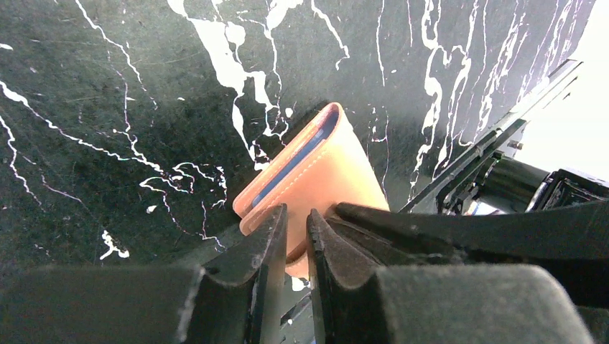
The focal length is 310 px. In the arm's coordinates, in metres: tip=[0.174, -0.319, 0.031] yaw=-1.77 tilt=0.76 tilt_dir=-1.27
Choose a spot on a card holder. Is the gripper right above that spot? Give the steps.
Card holder: pixel (318, 175)
Spot straight below the gripper: (290, 209)
Gap right in the picture ≈ 0.015 m
Gap up in the picture ≈ 0.014 m
Picture right, in the arm's axes = (cos(yaw), sin(yaw)) = (cos(-1.77), sin(-1.77)) = (-0.198, -0.980)
Picture up, in the arm's axes = (-sin(yaw), cos(yaw)) = (0.980, -0.198)
Move = gap right × picture right + gap up × picture up = 0.015 × (-0.198, -0.980) + 0.014 × (0.980, -0.198) = (0.011, -0.017) m
Goal = tip + move = (0.174, -0.319) + (0.011, -0.017) = (0.185, -0.336) m
Distance to move = √(0.011² + (-0.017)²) = 0.02025 m
Lined up (within 0.02 m)? 0.02025 ≥ 0.02, so no
